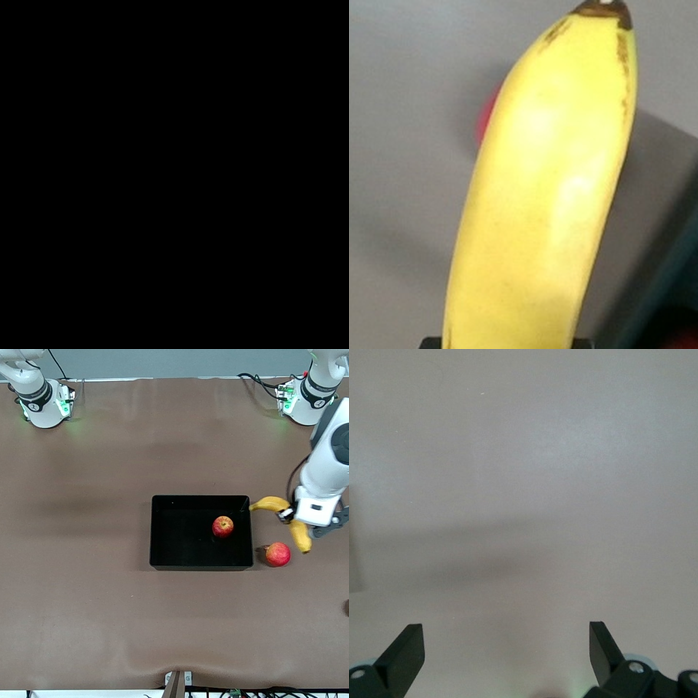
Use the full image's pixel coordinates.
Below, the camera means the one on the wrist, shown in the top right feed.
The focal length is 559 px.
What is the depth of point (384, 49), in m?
0.40
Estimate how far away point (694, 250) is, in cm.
40.5
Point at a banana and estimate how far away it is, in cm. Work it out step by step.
Location: (536, 244)
Edges: (457, 241), (592, 267)
Apparent span = √((592 − 457)² + (267 − 241)²) = 137 px
Actual span ≈ 3.4 cm
Distance = focal length × actual span / apparent span = 559 × 3.4 / 137 = 13.9 cm
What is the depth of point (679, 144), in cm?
39.5
